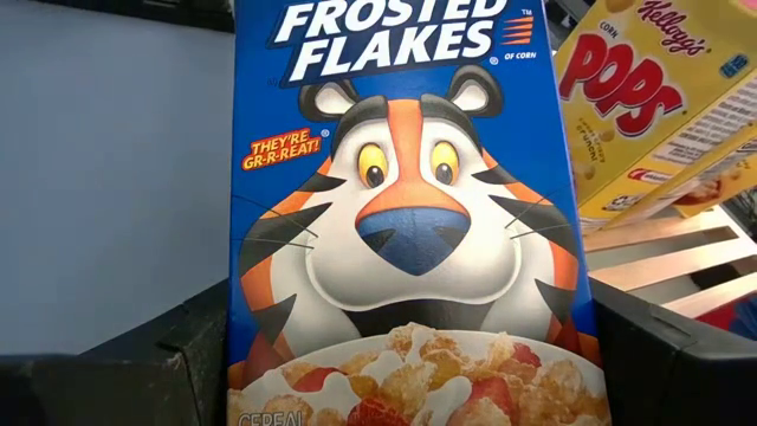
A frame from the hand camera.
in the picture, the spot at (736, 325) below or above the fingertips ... below
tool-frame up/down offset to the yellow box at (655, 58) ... 5.9 cm up
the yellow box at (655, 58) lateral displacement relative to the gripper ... 10.2 cm to the right
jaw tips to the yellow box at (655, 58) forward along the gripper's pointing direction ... 6.8 cm
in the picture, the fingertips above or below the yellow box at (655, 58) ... below
